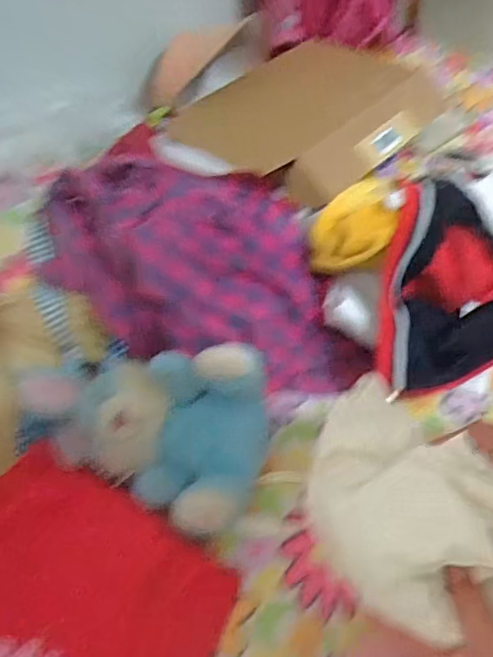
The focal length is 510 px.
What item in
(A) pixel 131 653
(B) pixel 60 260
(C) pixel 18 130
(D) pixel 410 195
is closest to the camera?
(A) pixel 131 653

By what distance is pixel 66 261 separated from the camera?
0.68 metres

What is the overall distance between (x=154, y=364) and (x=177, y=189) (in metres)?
0.21

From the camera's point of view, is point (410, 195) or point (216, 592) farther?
point (410, 195)

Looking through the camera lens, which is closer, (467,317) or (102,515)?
(102,515)

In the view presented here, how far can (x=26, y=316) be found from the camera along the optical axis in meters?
0.65

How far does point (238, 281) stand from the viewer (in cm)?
59.1

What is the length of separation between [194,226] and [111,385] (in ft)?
0.67

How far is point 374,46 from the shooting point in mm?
1154

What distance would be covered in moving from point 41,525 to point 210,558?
184 mm

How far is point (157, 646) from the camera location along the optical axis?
0.51 metres

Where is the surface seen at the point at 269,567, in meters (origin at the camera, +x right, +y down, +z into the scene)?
(0.025, 0.260, 0.551)

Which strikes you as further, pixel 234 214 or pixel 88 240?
pixel 88 240

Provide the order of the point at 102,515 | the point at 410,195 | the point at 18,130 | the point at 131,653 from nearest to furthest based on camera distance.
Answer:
the point at 131,653 < the point at 102,515 < the point at 410,195 < the point at 18,130

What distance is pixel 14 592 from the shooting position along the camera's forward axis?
1.679ft

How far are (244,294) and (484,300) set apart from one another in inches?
12.36

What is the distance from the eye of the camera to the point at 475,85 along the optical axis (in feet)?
3.37

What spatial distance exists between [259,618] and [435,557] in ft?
0.94

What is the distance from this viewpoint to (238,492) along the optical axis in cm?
55.4

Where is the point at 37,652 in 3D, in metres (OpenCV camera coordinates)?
(-0.203, 0.314, 0.491)

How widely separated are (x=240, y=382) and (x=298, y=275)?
6.29 inches

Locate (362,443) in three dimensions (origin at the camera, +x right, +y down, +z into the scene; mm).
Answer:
(98, 97, 428)

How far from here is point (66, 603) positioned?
1.700ft
